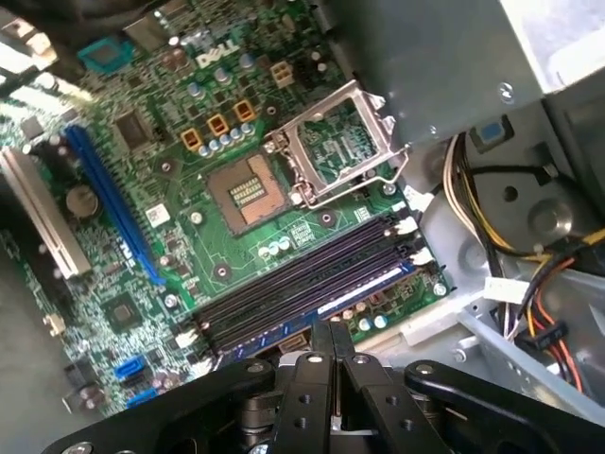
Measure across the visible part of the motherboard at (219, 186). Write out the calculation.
Real size: about 25.2 cm
Opposite edges: (12, 256), (392, 128)
Size in the image = sqrt((392 - 12)^2 + (256 - 128)^2) = 401 px
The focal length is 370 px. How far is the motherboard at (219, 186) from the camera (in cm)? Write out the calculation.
Depth = focal length * real size / size in the image = 370 * 25.2 / 401 = 23.3 cm
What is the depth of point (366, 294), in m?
0.210
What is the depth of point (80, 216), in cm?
23.3
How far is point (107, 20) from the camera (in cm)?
17.3
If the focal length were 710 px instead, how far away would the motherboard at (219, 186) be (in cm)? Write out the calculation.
Depth = focal length * real size / size in the image = 710 * 25.2 / 401 = 44.6 cm
